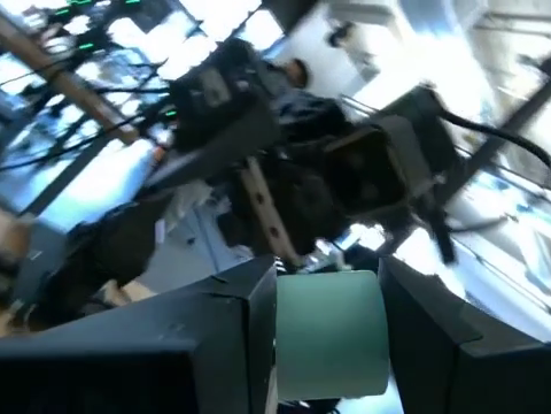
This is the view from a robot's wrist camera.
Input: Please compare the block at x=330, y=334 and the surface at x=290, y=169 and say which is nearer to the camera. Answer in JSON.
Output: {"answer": "block at x=330, y=334"}
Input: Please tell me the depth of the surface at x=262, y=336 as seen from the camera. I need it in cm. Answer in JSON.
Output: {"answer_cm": 8.1}
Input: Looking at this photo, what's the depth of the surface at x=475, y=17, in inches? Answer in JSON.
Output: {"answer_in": 119.3}
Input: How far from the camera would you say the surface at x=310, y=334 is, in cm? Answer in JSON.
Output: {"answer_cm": 9.7}
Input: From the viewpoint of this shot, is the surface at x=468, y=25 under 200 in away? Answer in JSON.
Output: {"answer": true}
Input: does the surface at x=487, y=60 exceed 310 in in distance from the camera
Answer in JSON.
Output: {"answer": false}
